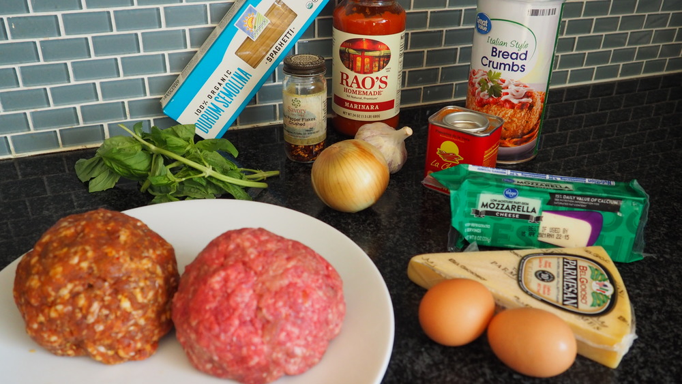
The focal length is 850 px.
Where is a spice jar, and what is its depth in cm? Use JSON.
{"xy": [304, 107], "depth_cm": 76.0}
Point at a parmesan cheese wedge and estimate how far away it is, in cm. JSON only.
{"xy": [548, 289], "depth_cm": 58.3}
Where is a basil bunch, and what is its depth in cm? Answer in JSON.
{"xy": [169, 165], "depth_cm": 71.6}
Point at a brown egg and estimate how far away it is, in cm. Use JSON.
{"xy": [532, 342], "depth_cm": 53.4}
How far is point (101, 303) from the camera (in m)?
0.524
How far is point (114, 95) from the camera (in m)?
0.803
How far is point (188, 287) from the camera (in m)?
0.531
